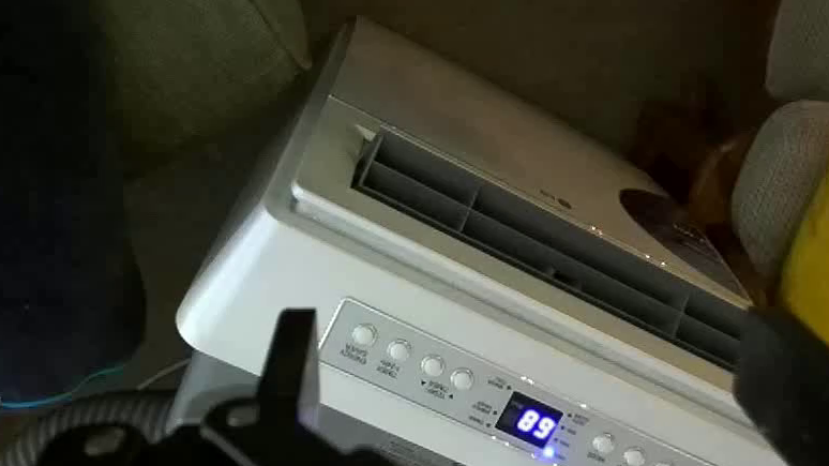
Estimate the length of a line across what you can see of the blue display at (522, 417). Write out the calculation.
Real span ≈ 3.7 cm
Opposite edges: (504, 409), (552, 430)
Span in pixels = √((552 − 504)² + (430 − 409)²) = 52 px
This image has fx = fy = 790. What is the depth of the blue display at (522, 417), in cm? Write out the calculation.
Distance from the camera = focal length × real span / span in pixels = 790 × 3.7 / 52 = 56.2 cm
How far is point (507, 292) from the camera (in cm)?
52.7
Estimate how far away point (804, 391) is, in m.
0.136
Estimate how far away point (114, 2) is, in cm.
56.1
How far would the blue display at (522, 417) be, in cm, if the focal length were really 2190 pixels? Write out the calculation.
Distance from the camera = focal length × real span / span in pixels = 2190 × 3.7 / 52 = 155.8 cm
